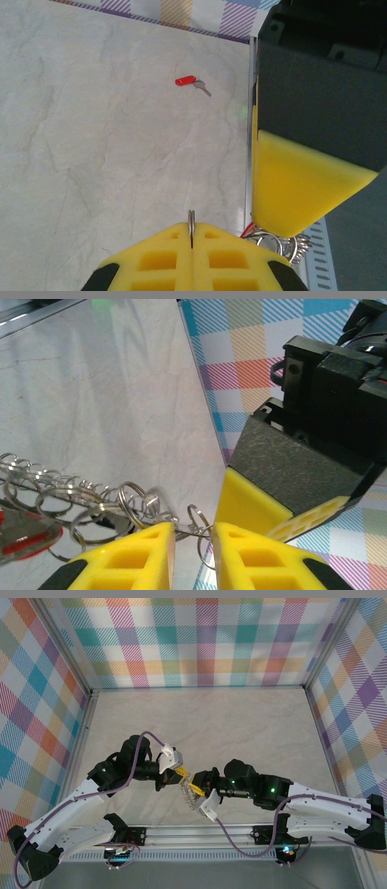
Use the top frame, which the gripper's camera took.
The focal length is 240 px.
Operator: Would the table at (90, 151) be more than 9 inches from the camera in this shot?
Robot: Yes.
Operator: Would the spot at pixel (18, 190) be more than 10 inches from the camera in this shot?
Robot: Yes.
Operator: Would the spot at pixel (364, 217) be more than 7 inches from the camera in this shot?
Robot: Yes.
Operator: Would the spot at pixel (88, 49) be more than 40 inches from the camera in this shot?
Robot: No.
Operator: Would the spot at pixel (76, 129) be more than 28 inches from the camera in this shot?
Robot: No.
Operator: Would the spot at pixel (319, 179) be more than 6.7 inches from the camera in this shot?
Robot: No.
